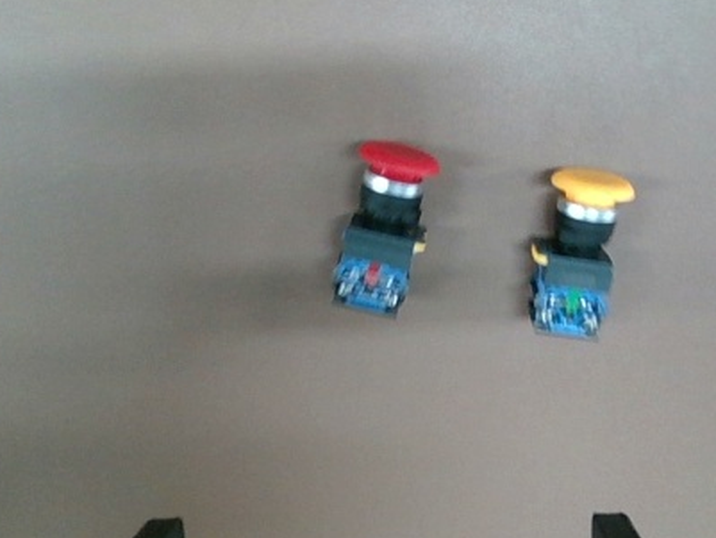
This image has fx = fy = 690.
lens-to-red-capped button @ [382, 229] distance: 324 millimeters
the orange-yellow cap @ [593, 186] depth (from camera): 303 millimeters
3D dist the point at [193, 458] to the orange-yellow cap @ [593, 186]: 262 millimeters
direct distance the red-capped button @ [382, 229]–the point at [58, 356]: 193 millimeters
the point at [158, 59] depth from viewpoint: 334 millimeters
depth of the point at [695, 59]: 307 millimeters
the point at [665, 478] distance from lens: 374 millimeters
